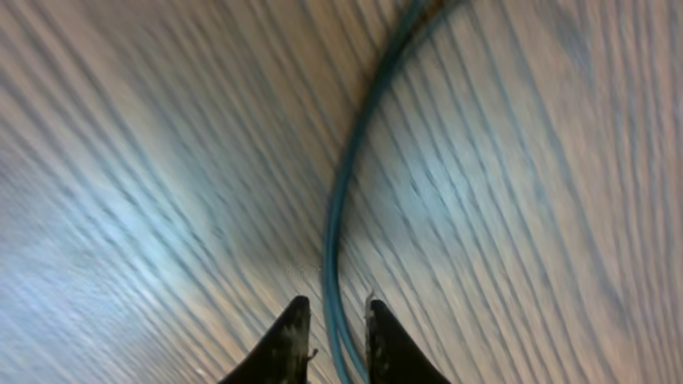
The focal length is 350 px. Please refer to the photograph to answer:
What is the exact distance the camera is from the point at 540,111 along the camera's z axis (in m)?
0.106

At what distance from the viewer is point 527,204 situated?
4.65 inches

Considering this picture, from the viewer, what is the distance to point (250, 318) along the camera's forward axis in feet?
0.427

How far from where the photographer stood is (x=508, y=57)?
0.100 meters

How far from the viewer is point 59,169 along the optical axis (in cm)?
10.6

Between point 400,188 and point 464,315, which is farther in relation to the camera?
point 464,315

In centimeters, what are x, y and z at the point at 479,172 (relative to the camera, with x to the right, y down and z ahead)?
(4.4, -0.7, 11.3)

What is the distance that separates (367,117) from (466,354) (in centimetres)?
10.7

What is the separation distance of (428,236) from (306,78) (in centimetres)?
6.6

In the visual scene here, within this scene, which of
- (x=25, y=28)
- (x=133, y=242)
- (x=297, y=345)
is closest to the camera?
(x=297, y=345)

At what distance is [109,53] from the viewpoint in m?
0.095

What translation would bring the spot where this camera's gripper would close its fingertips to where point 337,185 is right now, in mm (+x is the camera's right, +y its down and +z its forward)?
(-1, -36, 15)

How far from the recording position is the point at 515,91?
0.104 m

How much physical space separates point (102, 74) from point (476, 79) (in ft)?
0.351

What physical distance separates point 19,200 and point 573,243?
7.40 inches

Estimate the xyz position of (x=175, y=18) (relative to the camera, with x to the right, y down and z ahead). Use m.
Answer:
(-0.045, -0.047, 0.092)

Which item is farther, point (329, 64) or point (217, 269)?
point (217, 269)

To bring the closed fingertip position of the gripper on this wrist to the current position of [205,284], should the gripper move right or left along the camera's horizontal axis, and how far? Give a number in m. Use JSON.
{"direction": "left", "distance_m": 0.048}

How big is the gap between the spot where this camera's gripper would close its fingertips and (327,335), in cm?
4.6

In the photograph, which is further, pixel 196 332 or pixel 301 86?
pixel 196 332

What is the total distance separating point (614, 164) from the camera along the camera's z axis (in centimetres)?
11.4

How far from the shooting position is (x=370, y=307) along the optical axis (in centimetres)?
8.5

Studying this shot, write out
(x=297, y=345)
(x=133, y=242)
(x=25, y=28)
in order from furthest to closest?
(x=133, y=242)
(x=25, y=28)
(x=297, y=345)

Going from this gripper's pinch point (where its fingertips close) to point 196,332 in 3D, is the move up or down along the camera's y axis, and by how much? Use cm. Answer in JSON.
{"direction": "down", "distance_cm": 2.0}

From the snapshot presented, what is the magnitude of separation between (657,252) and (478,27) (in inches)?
4.33

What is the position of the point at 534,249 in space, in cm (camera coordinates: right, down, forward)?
(6.9, 2.0, 12.5)
